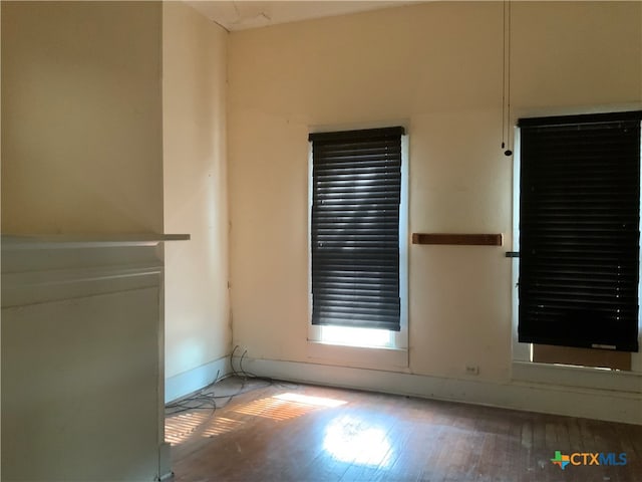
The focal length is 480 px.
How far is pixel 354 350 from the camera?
392 cm

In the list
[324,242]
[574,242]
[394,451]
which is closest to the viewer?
[394,451]

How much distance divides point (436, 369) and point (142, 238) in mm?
2492

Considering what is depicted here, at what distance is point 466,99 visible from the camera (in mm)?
3576

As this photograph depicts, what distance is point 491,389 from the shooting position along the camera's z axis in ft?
11.6

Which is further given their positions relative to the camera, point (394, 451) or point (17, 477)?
point (394, 451)

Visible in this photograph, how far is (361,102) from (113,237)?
98.4 inches

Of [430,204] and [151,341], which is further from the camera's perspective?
[430,204]

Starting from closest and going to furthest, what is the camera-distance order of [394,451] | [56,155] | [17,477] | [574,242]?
1. [17,477]
2. [56,155]
3. [394,451]
4. [574,242]

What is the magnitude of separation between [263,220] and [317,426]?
1.85 meters

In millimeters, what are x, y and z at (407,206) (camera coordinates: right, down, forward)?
(684, -273, 3758)

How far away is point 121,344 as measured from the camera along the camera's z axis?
7.25 feet

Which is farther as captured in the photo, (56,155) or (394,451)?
(394,451)

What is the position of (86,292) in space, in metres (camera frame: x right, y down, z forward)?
(-0.99, 0.22, 2.02)

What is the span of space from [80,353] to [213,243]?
2.19m

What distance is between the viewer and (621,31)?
3.22 metres

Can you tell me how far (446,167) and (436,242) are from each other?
58 cm

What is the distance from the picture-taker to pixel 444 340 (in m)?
3.66

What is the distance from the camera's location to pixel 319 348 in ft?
13.3

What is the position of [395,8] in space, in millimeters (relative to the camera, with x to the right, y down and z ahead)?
(591, -1836, 3770)

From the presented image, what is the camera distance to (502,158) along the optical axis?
3486mm

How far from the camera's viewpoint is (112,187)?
2.31m

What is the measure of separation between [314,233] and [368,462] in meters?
1.92
